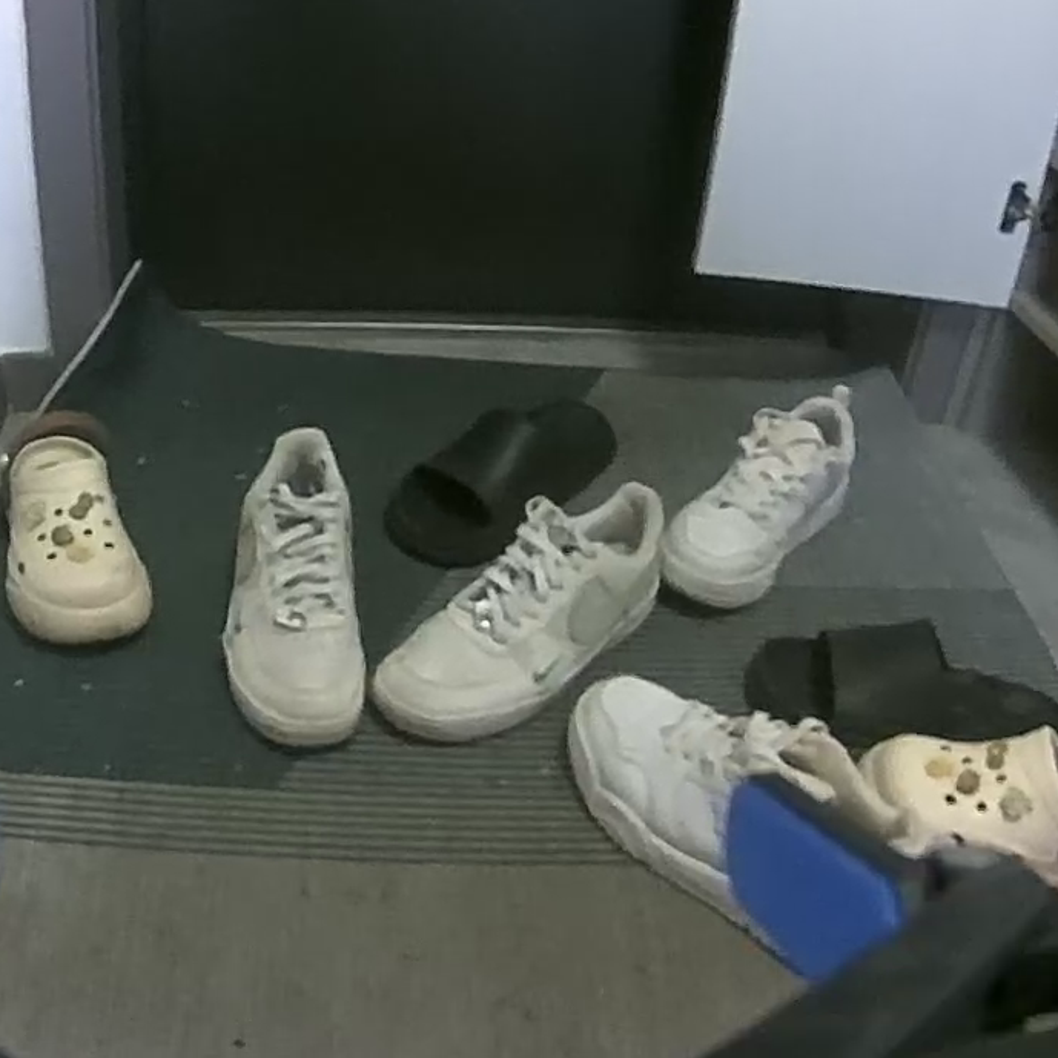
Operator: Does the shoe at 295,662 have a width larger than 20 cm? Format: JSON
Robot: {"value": false}
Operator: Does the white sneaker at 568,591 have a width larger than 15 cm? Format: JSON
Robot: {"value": false}
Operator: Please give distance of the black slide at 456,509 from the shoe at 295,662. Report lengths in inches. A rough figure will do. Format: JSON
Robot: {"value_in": 11}
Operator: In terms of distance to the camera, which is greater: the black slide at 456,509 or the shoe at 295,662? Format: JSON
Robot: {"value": "black slide"}
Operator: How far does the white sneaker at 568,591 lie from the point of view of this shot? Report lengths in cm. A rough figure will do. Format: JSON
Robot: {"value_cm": 82}
